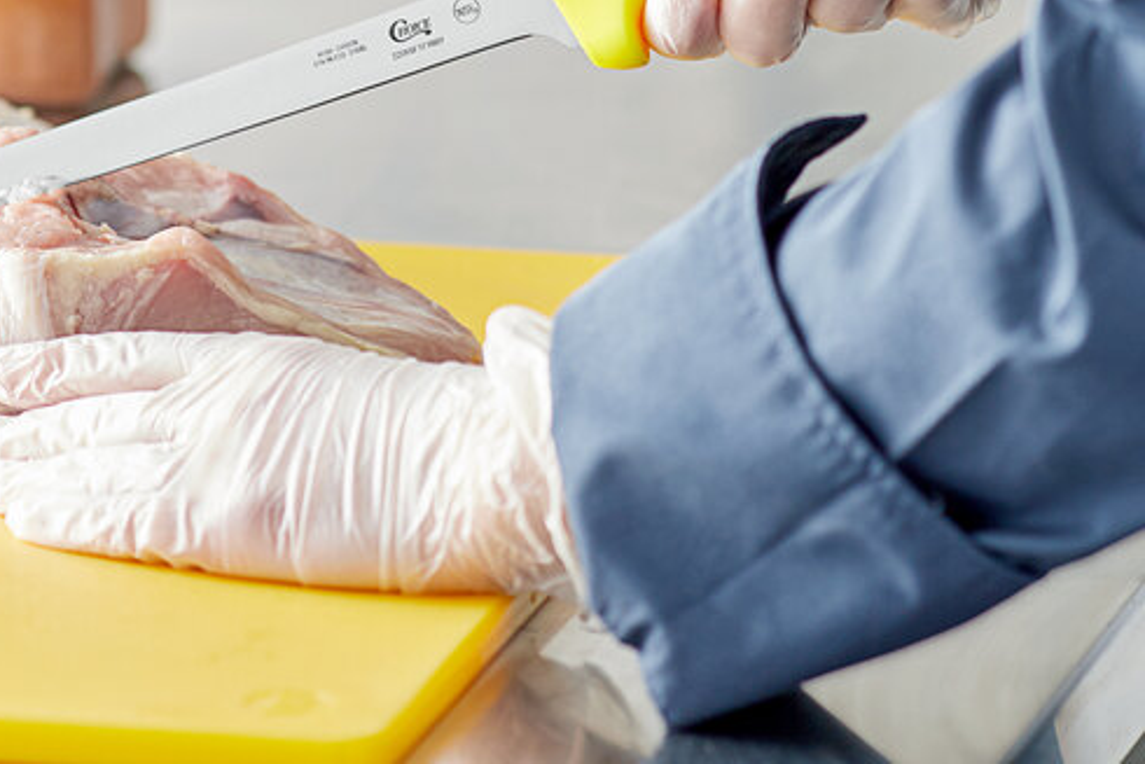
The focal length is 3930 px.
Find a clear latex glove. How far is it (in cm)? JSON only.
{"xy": [283, 459], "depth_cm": 94.6}
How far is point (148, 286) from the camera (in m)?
1.016
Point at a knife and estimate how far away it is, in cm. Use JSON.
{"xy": [501, 8], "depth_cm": 102.6}
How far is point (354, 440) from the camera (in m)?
0.946
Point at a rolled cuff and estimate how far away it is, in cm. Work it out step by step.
Position in the image: (739, 470)
Endpoints: (660, 237), (809, 676)
Size in the image = sqrt((809 - 660)**2 + (676 - 237)**2) = 464 px
Actual size ~ 10.4 cm
Distance = focal length * actual size / size in the image = 3930 * 10.4 / 464 = 88.1 cm
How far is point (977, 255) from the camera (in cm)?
85.7
